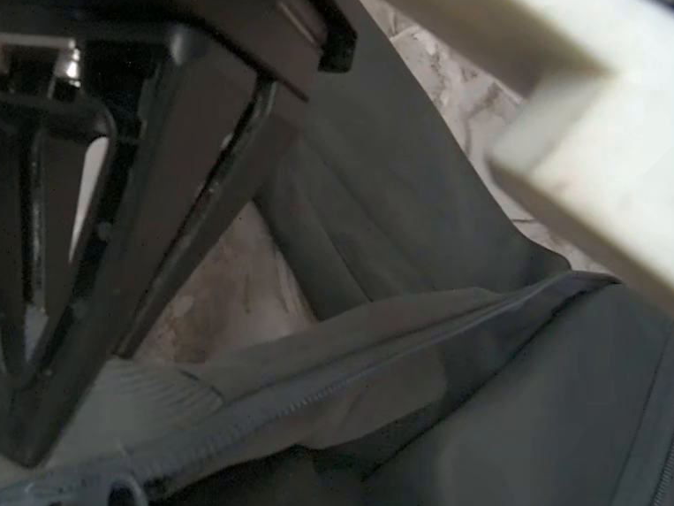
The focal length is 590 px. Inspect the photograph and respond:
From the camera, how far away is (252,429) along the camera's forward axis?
0.114m

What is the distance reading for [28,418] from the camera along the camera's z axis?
99mm

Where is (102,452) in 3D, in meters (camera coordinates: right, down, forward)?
(-0.041, 0.033, 0.101)

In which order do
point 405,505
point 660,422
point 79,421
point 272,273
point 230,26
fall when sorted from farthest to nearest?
point 660,422, point 272,273, point 405,505, point 79,421, point 230,26

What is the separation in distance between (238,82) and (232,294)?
21.6 cm

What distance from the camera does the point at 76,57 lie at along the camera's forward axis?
83mm

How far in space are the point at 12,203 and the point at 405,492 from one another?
236mm

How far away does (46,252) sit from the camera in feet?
0.374

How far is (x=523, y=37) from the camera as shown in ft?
0.255

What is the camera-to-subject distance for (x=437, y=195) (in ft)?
1.300

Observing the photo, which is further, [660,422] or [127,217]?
[660,422]

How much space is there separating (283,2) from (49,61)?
4.2cm

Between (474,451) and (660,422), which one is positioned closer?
(474,451)

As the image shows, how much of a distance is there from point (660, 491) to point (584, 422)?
0.037 meters

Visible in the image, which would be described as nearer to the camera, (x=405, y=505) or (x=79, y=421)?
(x=79, y=421)

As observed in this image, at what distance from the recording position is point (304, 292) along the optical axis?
1.063ft

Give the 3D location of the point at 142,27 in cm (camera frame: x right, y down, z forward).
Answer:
(-2.7, -3.0, 7.7)

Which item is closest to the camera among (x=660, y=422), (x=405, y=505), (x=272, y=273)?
(x=405, y=505)

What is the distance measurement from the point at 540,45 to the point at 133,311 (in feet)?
0.229

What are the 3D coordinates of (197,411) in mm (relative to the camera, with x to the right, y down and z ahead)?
(-26, 27, 109)

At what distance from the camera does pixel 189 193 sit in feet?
0.305

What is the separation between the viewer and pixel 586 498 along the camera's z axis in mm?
330
